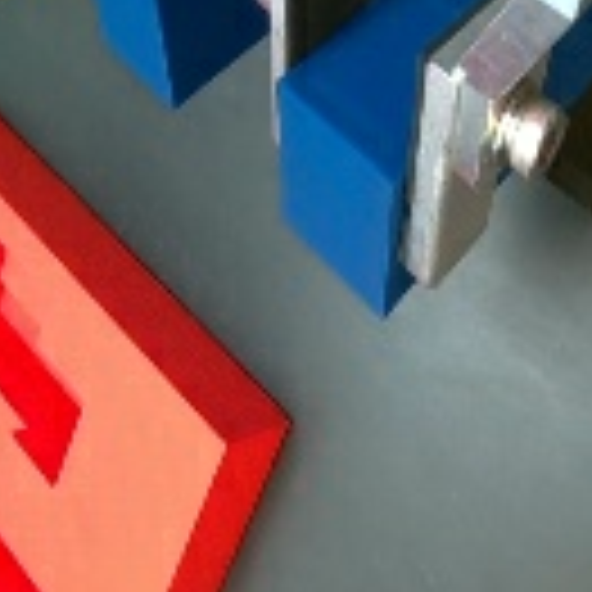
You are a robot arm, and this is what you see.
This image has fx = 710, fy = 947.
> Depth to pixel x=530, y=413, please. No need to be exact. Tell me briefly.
The picture puts pixel x=530, y=413 at a depth of 259mm.
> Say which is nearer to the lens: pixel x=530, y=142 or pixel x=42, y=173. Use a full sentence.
Comparing pixel x=530, y=142 and pixel x=42, y=173, the smaller distance from the camera belongs to pixel x=530, y=142.
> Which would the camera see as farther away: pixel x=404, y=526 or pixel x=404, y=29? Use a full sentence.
Of pixel x=404, y=526 and pixel x=404, y=29, the one farther from the camera is pixel x=404, y=526.
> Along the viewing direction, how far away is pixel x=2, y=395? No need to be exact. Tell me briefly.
Pixel x=2, y=395 sits 330mm from the camera.
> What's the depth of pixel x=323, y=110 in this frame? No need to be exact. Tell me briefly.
In camera coordinates, pixel x=323, y=110 has a depth of 148mm.
